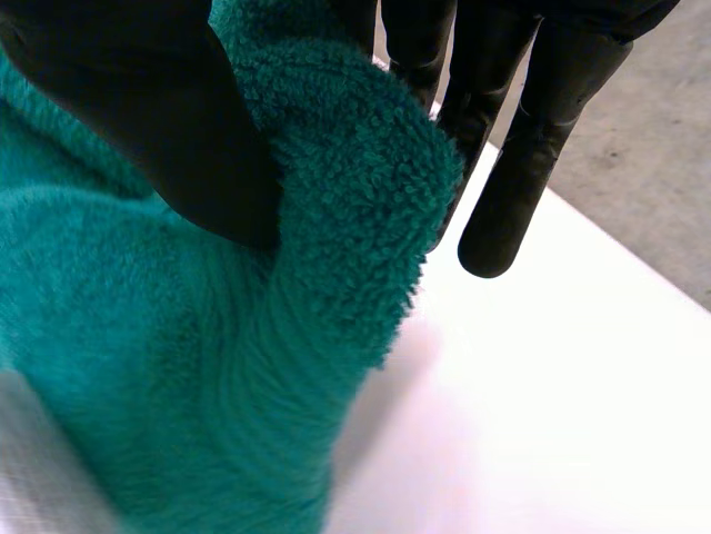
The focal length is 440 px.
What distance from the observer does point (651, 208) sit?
521 mm

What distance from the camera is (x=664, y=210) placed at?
0.514 m

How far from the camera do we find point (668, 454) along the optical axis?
297mm

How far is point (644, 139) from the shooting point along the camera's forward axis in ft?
1.658

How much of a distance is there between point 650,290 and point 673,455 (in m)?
0.238

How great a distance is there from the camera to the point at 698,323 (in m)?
0.465

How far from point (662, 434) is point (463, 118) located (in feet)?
0.992

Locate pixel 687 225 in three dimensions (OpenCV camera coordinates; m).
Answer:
(0.391, -0.044, 0.505)

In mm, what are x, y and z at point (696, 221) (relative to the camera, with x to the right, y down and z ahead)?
(397, -48, 499)

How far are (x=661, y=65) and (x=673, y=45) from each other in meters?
0.020

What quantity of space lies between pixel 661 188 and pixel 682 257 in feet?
0.285

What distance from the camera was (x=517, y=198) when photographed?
12.5 centimetres

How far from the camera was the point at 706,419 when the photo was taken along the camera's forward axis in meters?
0.333

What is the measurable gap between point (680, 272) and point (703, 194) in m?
0.095

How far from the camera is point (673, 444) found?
0.998 feet

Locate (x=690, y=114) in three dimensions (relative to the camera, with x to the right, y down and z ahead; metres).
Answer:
(0.371, -0.163, 0.474)

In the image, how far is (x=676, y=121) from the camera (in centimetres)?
48.3

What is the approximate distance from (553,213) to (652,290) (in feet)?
0.448
